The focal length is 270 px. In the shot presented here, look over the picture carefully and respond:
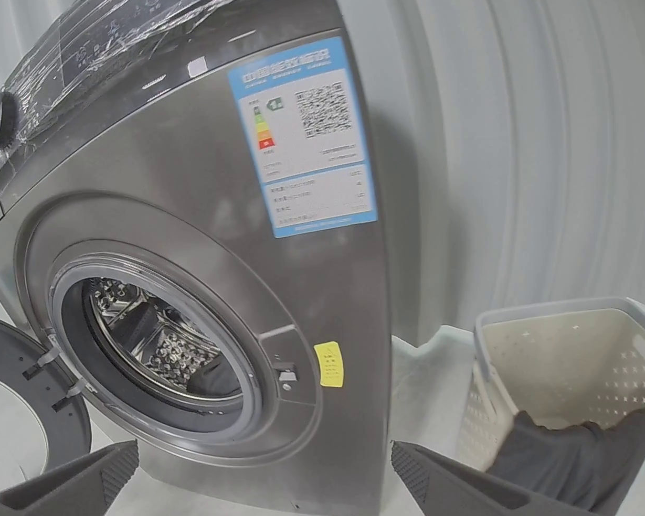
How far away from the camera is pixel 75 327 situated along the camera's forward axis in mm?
291

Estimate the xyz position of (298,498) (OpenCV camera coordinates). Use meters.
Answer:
(-0.021, 0.445, 0.389)

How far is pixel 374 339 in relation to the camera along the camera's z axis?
218mm

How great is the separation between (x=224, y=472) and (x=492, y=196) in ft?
2.939

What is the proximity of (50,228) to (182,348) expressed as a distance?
45.9cm

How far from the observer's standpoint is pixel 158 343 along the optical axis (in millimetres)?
567

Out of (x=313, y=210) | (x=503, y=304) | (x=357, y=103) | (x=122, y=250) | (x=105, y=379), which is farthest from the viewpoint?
(x=503, y=304)

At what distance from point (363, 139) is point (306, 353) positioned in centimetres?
17.5

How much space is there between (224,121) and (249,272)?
10.8 centimetres

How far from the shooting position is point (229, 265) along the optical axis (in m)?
0.204

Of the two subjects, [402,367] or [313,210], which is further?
[402,367]

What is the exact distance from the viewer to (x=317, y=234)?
185mm

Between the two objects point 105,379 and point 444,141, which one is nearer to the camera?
point 105,379

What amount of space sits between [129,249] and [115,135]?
10.3 cm

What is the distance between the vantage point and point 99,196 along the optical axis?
0.600 ft

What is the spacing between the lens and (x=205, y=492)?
45.9 cm

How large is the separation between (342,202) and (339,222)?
1.3 cm

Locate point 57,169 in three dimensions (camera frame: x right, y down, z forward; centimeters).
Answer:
(-22.3, -9.1, 16.6)

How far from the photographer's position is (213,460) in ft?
1.179

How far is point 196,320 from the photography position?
22.8 centimetres

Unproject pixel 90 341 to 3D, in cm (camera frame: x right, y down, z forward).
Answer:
(-37.3, 12.6, 32.4)

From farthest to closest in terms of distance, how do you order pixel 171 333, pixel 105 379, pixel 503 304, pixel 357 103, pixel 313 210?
pixel 503 304
pixel 171 333
pixel 105 379
pixel 313 210
pixel 357 103

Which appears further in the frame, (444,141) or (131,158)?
(444,141)
